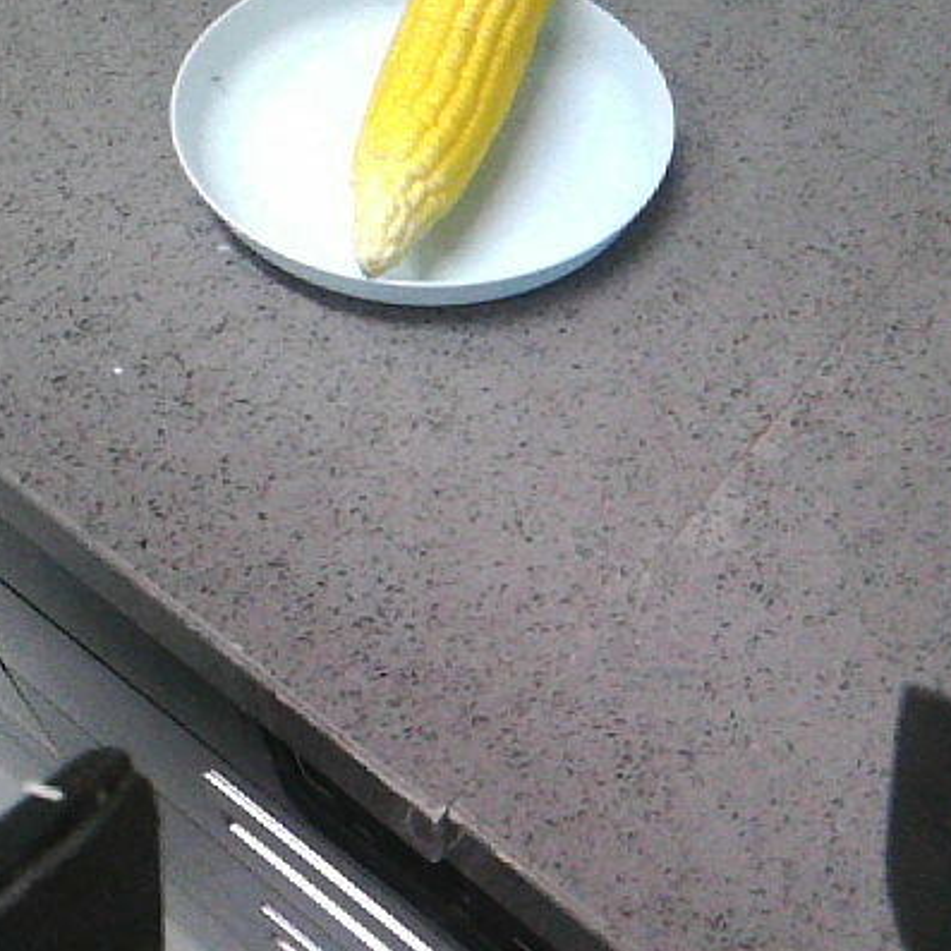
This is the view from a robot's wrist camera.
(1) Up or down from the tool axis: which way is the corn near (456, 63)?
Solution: up
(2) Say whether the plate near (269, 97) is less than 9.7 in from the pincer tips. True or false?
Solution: false
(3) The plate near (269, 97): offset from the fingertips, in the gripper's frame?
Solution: 3.9 in to the left / 2.2 in up / 15.3 in forward
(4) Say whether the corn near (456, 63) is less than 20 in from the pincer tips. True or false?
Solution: true
